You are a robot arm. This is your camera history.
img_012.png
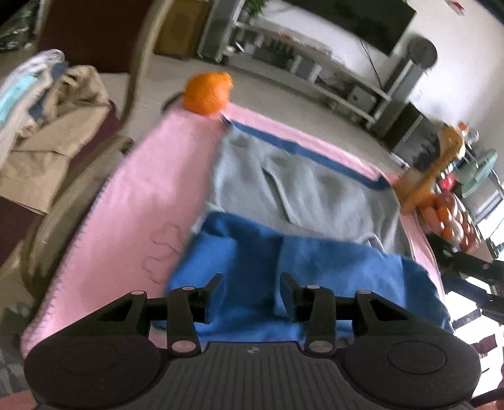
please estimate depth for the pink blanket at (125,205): around 26.1 centimetres
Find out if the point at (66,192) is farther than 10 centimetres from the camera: yes
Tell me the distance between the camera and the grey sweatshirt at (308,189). around 40.4 centimetres
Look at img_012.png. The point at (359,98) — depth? around 192.5 centimetres
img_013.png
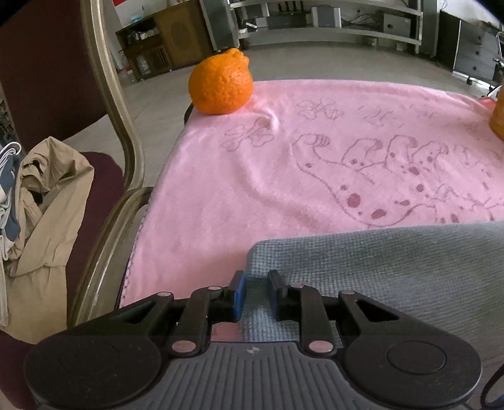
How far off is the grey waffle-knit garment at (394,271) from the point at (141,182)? around 31.1 centimetres
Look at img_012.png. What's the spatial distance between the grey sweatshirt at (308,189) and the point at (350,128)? around 200.0 centimetres
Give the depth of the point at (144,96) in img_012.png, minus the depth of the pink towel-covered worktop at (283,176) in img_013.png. 92.5 centimetres
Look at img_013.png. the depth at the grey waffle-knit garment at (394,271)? around 13.3 centimetres
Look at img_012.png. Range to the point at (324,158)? around 51.2 centimetres
